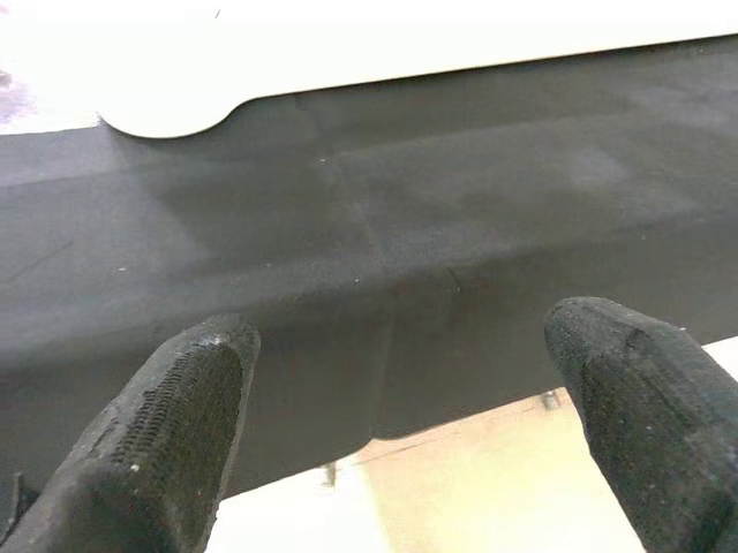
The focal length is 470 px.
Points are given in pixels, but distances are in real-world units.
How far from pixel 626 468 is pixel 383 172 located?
0.530 ft

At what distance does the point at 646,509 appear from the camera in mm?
68

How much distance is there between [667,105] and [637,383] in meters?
0.264

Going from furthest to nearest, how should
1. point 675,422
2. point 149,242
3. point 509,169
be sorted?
point 509,169 → point 149,242 → point 675,422

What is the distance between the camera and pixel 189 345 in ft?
0.262

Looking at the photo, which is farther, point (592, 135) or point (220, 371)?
point (592, 135)

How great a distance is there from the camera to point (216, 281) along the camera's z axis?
165 millimetres

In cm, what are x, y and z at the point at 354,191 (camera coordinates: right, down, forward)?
(-0.5, -3.7, 20.0)

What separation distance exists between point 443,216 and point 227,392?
137 millimetres

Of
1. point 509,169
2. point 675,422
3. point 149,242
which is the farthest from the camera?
point 509,169

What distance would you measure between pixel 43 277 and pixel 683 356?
0.183 metres

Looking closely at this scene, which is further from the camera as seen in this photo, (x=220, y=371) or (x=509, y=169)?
(x=509, y=169)

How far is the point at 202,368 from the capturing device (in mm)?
76

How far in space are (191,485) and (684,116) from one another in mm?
308

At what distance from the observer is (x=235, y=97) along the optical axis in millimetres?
215

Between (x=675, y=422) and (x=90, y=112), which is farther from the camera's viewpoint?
(x=90, y=112)

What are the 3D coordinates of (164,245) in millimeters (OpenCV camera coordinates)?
(-75, -12, 173)

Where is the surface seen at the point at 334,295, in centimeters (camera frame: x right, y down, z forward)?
(-1.2, 0.7, 17.0)

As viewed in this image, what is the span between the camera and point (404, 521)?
74.8 cm

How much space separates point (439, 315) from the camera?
7.34 inches

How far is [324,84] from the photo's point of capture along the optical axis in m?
0.226

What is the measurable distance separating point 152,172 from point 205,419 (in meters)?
0.156

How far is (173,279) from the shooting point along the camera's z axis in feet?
0.538
